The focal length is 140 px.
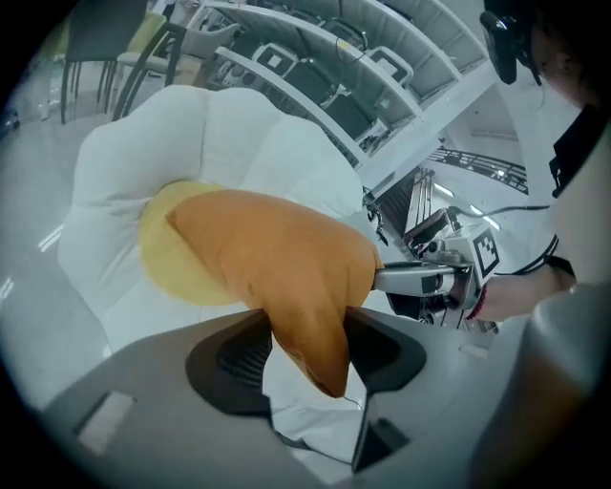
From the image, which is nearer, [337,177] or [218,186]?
[218,186]

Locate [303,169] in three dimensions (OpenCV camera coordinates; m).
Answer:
(-0.021, -0.246, 0.473)

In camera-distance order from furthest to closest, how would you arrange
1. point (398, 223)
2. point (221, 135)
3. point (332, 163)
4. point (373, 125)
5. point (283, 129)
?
point (398, 223) > point (373, 125) > point (332, 163) > point (283, 129) > point (221, 135)

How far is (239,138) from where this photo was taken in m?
0.366

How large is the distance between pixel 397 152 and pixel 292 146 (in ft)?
3.544

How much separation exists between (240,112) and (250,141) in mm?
100

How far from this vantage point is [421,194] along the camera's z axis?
4.477 meters

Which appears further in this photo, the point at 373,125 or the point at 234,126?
the point at 373,125

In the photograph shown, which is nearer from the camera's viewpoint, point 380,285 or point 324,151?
point 380,285

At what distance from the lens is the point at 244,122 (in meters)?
0.349

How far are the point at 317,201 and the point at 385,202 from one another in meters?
3.921

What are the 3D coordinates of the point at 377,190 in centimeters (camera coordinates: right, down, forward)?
(171.2, -124.7, 332.4)

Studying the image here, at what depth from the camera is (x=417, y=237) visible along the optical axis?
3.572 metres

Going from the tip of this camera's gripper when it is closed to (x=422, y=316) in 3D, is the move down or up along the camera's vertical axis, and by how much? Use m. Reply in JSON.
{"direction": "down", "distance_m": 0.062}

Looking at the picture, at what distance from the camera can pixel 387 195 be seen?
3.731 meters

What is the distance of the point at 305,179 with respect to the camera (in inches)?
18.97

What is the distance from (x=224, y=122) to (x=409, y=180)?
599.1 cm

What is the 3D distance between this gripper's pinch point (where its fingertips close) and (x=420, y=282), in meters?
0.119

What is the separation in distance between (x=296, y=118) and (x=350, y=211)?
401 millimetres

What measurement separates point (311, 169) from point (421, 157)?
3.578 metres

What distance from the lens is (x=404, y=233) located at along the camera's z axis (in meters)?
3.991

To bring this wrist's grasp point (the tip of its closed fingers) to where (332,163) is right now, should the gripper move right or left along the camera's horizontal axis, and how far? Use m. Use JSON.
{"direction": "right", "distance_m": 0.079}

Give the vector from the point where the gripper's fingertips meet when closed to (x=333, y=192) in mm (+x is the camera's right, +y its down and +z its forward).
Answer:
(78, -222, 382)

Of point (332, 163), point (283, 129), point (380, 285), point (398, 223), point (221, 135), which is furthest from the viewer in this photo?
point (398, 223)

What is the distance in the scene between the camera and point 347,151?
745mm

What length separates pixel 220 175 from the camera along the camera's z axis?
1.295 ft

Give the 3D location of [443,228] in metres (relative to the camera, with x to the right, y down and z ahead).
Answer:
(3.833, -0.325, 3.242)
